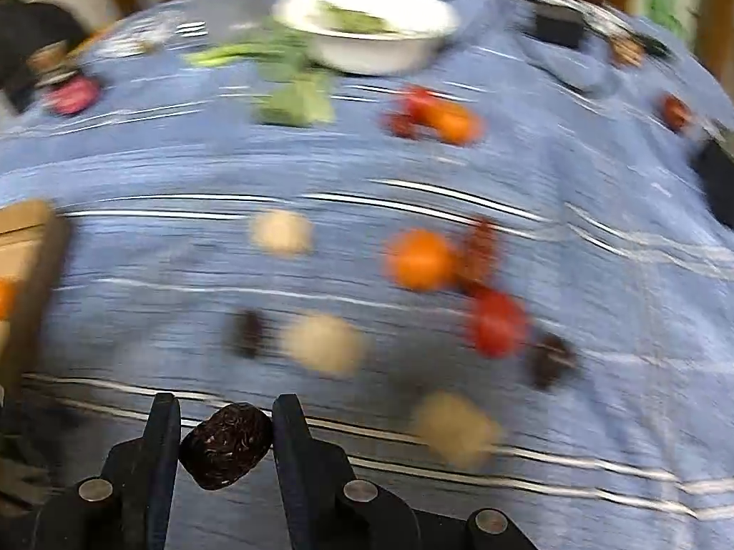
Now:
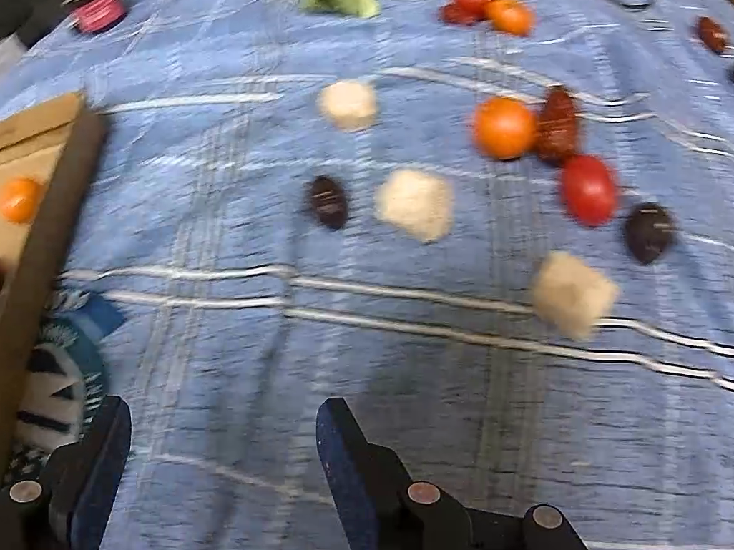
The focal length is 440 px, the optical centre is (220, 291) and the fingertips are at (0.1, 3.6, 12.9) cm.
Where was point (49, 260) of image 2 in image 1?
[16, 362]
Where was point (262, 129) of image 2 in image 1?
[203, 253]
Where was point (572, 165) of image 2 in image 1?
[481, 297]
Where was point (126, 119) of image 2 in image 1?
[87, 223]
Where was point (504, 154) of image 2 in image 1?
[419, 285]
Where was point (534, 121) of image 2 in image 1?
[450, 252]
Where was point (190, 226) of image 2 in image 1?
[134, 345]
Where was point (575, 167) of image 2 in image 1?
[484, 298]
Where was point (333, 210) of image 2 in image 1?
[252, 346]
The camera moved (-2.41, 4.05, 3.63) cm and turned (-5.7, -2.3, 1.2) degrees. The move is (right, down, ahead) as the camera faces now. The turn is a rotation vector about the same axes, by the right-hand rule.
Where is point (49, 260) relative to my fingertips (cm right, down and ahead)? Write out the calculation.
Match in image 1: (16, 362)
Lens distortion: too large to triangulate
Depth by eye ~ 23.8 cm
Right of the camera ~ -9.8 cm
Down from the camera ~ -1.7 cm
Offset = (right, down, depth) - fingertips = (-9.8, -1.7, 23.8) - (0.1, 3.6, 12.9) = (-9.9, -5.3, 10.9) cm
Between the fingers? no
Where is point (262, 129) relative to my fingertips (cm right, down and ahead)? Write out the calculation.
Match in image 1: (203, 253)
Lens distortion: too large to triangulate
Depth by eye ~ 24.0 cm
Right of the camera ~ 2.4 cm
Down from the camera ~ -9.3 cm
Offset = (right, down, depth) - fingertips = (2.4, -9.3, 24.0) - (0.1, 3.6, 12.9) = (2.3, -12.9, 11.1) cm
Between the fingers? no
